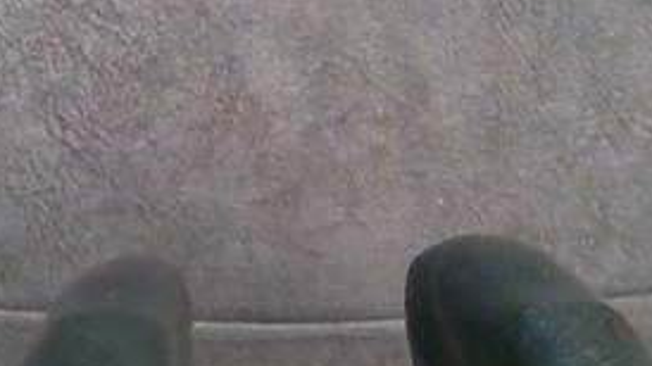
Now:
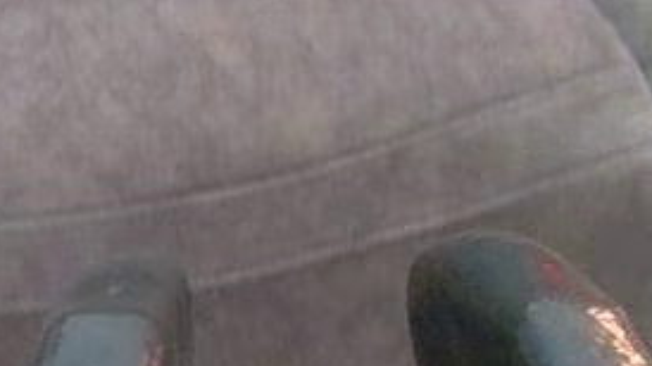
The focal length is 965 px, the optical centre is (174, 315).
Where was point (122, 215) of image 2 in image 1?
[4, 322]
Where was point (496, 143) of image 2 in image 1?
out of view
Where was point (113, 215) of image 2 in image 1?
out of view
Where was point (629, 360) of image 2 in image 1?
on the gripper
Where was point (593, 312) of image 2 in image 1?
on the gripper
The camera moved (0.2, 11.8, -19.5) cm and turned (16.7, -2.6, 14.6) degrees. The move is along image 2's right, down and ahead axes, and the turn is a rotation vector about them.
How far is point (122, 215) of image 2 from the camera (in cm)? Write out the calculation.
Match in image 1: (4, 322)
Lens distortion: small
Corrected for the turn = (4, 322) rotated by (-16.7, 2.6, -14.6) degrees = (86, 648)
Shift in y = 648 - 215 = 433 px
Pixels from centre = 648 - 315 = 333 px
Depth = (focal length * move down - pixels from centre * move ahead) / shift = (965 * 11.8 - 333 * (-19.5)) / 433 = (11387 - (-6493.5)) / 433 = 17880.5 / 433 = 41.3 cm
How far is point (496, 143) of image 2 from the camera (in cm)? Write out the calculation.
Match in image 1: out of view, so can't triangulate
Depth: about 41.9 cm
